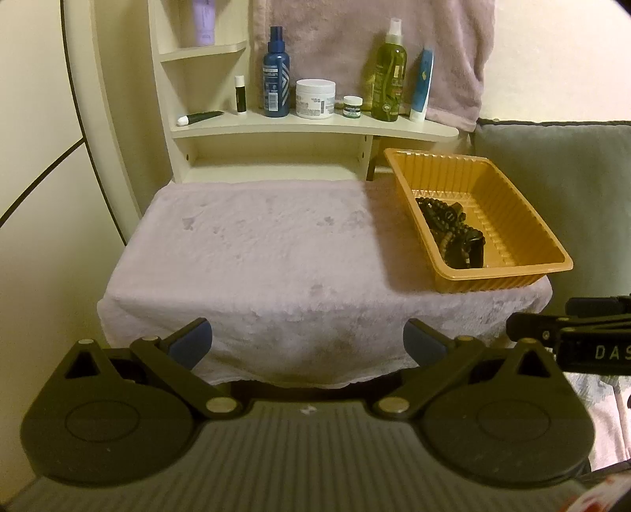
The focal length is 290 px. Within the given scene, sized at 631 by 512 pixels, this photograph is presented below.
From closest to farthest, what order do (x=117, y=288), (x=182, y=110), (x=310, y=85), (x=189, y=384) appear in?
(x=189, y=384), (x=117, y=288), (x=310, y=85), (x=182, y=110)

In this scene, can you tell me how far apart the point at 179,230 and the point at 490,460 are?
0.393 metres

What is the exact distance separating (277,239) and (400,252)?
0.150m

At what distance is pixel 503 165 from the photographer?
0.405 meters

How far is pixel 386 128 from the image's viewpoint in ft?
1.358

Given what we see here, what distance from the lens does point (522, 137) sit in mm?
369

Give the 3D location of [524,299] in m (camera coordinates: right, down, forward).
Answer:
(0.284, 0.064, 0.313)

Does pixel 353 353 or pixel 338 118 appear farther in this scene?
pixel 338 118

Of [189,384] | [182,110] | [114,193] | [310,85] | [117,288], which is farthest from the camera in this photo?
[114,193]

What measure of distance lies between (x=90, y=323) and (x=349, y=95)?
26.07 inches

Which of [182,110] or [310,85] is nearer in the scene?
[310,85]

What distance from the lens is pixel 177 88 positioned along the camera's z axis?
391 millimetres

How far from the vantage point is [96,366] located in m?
0.065

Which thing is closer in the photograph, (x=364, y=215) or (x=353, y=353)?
(x=353, y=353)

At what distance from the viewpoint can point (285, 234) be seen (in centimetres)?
36.3

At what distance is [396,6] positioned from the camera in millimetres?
331

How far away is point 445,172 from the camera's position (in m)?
0.440

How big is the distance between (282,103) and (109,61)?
35.2 centimetres

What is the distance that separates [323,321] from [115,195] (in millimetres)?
516

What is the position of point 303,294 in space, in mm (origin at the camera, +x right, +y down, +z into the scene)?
(-6, 44, 300)

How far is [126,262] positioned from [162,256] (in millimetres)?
51

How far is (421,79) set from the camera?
1.330 feet

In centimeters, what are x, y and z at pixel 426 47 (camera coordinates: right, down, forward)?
(19.5, -33.9, 37.7)
